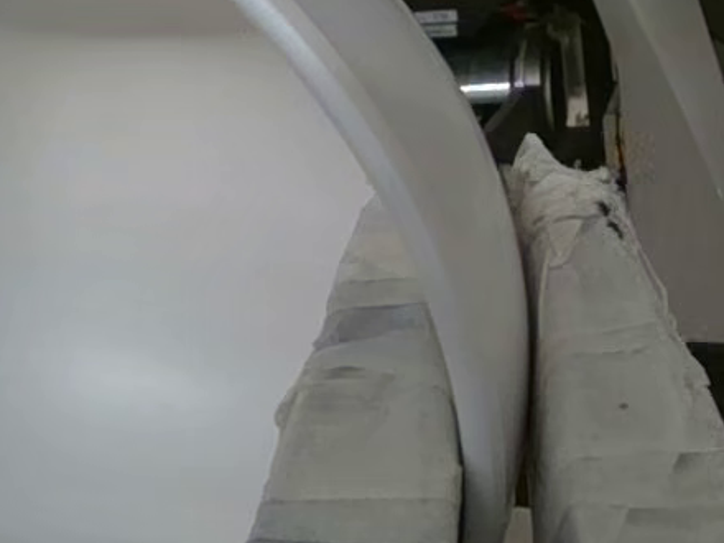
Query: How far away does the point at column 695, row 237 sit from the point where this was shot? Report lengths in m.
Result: That's 1.003 m.
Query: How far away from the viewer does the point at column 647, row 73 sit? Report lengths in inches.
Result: About 37.5 in from the camera.
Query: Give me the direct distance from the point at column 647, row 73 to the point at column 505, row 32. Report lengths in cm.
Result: About 15.4 cm.
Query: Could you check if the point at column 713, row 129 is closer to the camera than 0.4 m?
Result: No.
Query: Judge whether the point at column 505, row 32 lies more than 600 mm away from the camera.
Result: Yes.
